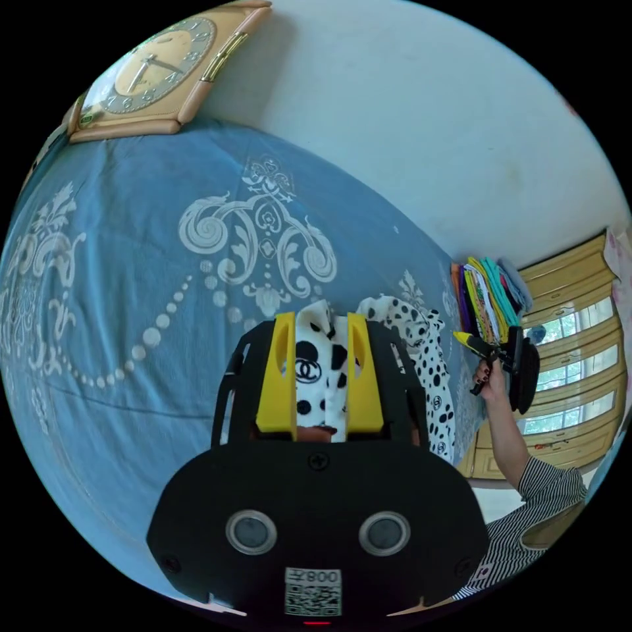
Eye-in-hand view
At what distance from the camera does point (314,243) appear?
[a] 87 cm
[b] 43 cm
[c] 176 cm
b
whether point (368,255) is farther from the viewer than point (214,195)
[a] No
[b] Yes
b
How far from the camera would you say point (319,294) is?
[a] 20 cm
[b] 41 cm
b
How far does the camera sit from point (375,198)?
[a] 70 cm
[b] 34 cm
a
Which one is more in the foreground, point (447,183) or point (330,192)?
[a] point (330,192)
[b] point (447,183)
a
